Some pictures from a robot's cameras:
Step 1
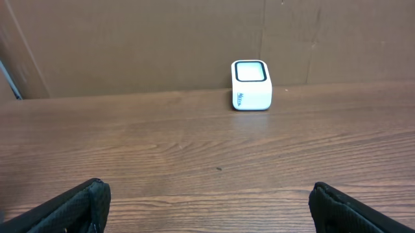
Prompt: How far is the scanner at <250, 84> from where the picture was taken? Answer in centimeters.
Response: Roughly 48.2 cm.

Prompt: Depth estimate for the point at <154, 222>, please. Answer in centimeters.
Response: The depth is 26.5 cm.

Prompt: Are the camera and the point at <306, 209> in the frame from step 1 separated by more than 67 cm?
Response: No.

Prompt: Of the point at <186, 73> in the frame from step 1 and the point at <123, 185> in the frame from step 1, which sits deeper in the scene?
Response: The point at <186, 73> in the frame from step 1 is deeper.

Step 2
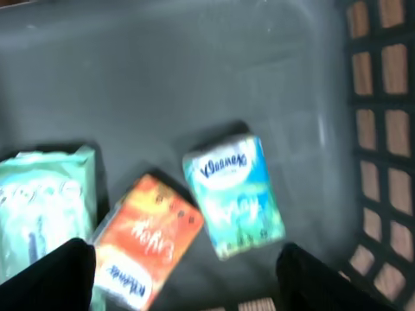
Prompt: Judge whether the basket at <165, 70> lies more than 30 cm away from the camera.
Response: No.

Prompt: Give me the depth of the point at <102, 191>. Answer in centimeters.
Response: The point at <102, 191> sits about 20.1 cm away.

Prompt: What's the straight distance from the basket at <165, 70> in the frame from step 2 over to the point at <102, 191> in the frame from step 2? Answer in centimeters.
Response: roughly 9.8 cm

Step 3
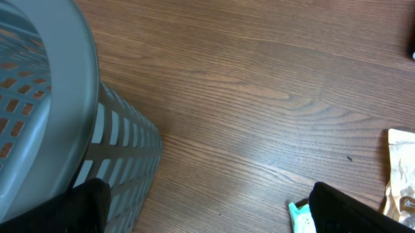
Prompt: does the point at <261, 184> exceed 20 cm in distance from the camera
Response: Yes.

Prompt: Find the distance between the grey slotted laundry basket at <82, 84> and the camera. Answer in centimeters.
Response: Close to 8.5 cm.

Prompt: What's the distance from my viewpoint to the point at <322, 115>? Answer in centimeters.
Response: I'd estimate 34.2 cm.

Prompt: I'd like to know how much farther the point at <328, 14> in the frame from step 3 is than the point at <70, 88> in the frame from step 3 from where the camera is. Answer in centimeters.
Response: Around 28.9 cm, I think.

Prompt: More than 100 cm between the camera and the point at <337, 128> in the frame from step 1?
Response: No.

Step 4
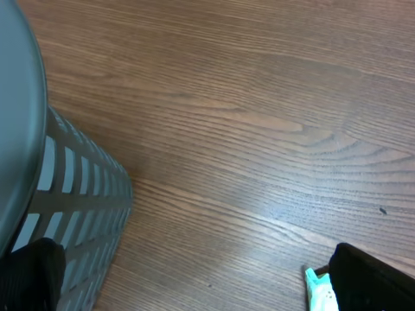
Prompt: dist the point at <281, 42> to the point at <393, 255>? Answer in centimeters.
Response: Roughly 29.5 cm in a straight line.

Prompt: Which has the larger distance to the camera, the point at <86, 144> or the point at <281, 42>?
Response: The point at <281, 42>, I'd say.

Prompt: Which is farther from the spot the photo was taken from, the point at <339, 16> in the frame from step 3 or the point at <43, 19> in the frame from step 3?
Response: The point at <339, 16> in the frame from step 3 is more distant.

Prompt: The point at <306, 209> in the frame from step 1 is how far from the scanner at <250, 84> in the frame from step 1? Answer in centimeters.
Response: Just about 28.9 cm.

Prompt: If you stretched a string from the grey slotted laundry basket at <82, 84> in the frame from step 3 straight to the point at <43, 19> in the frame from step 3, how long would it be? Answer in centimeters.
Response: Close to 3.7 cm.

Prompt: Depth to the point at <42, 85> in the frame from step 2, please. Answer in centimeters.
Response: 18.3 cm from the camera.

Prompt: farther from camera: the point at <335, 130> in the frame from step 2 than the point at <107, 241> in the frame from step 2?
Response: Yes.

